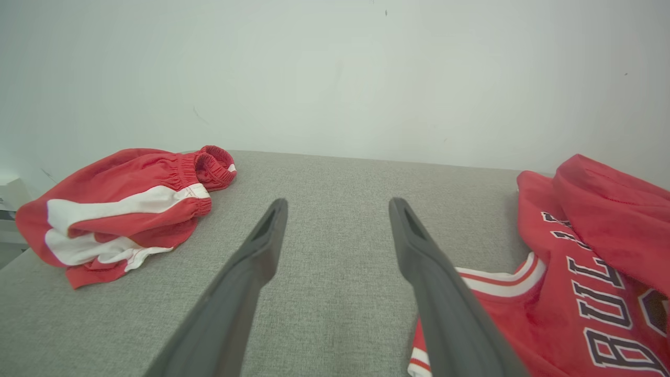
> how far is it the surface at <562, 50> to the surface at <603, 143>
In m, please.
0.282
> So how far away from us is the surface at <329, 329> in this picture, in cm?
18.5
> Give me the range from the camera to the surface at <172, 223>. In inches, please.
9.1
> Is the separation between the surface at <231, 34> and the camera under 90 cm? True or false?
true
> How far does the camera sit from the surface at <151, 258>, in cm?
22.7
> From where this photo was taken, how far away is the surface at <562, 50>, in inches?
20.1
